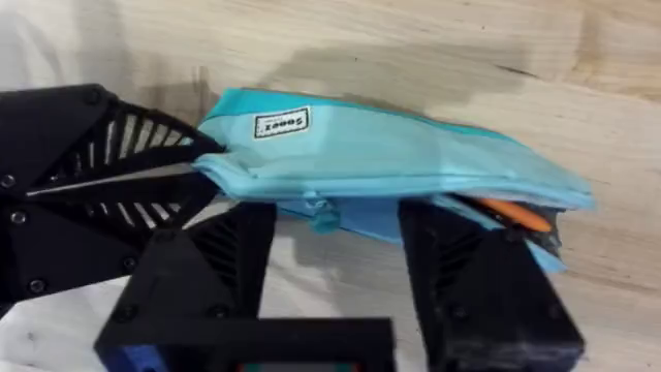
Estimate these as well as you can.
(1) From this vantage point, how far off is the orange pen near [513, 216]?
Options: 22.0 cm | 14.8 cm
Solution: 22.0 cm
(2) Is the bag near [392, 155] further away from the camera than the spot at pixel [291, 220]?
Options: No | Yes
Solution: No
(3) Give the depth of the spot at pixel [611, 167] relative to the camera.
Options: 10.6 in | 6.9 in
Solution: 10.6 in
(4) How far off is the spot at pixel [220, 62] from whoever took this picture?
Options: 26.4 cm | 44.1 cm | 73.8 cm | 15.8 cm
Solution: 26.4 cm
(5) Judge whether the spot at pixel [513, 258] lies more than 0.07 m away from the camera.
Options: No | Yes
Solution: Yes
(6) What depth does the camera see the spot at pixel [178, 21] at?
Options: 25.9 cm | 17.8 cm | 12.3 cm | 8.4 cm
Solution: 25.9 cm
